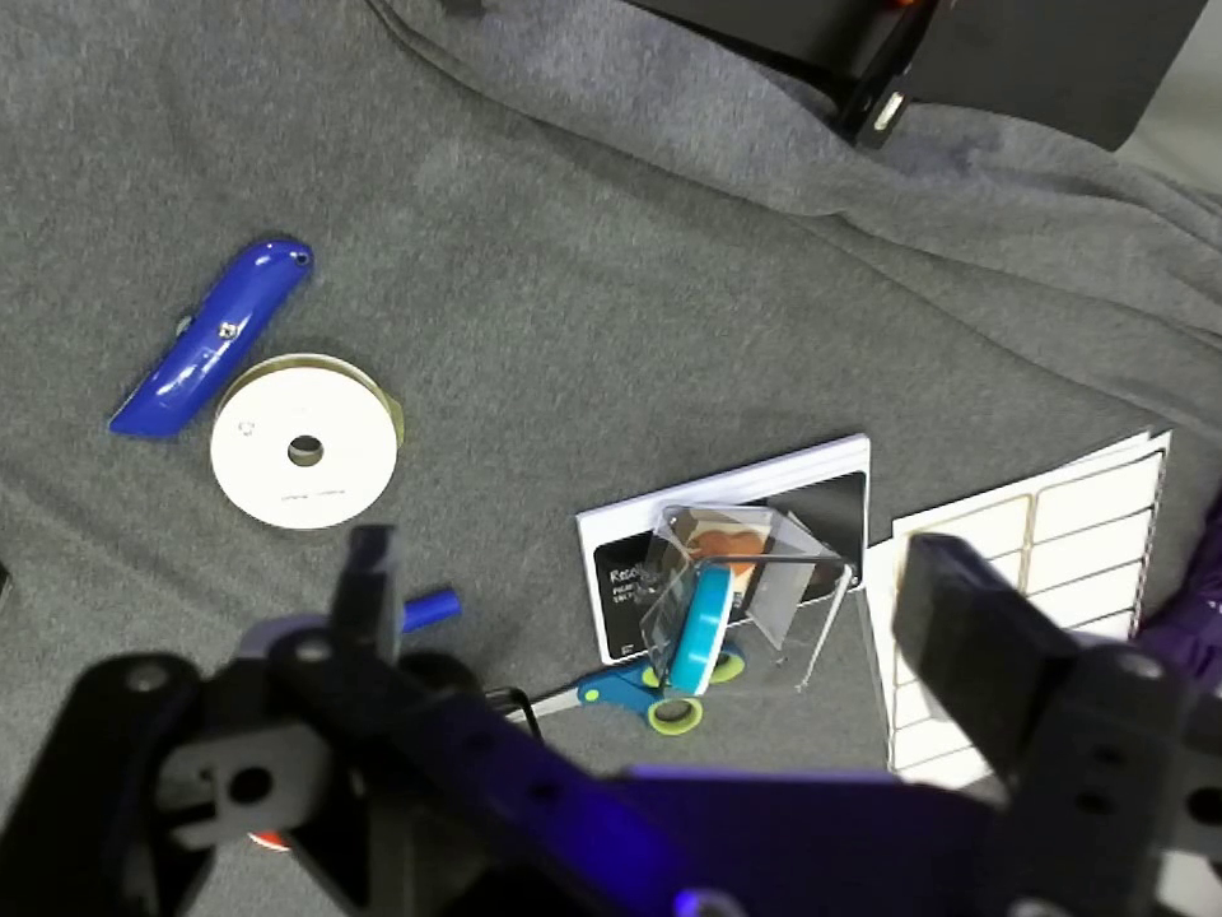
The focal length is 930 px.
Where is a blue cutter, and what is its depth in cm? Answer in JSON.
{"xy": [218, 339], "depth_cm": 48.5}
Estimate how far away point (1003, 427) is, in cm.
64.4
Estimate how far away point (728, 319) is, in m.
0.558
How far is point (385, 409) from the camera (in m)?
0.515
